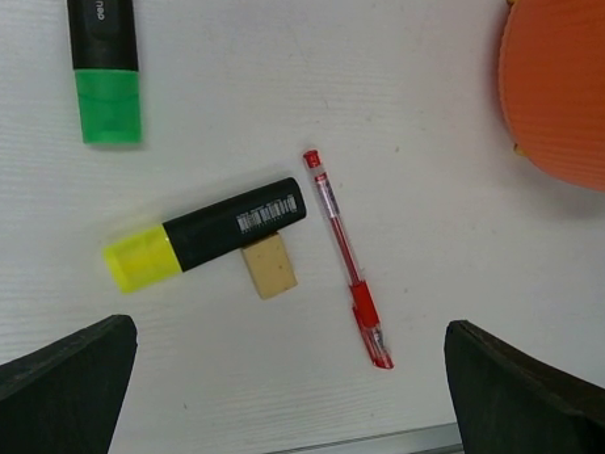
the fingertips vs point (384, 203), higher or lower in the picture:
Lower
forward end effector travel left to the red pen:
114 millimetres
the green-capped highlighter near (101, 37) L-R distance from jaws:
Left: 82 millimetres
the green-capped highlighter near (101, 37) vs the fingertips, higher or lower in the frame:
Higher
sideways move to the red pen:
Right: 30 millimetres
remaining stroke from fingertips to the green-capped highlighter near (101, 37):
131 millimetres
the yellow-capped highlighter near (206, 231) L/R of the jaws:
Left
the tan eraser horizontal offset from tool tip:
Left: 15 millimetres
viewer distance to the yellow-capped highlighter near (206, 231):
256 millimetres
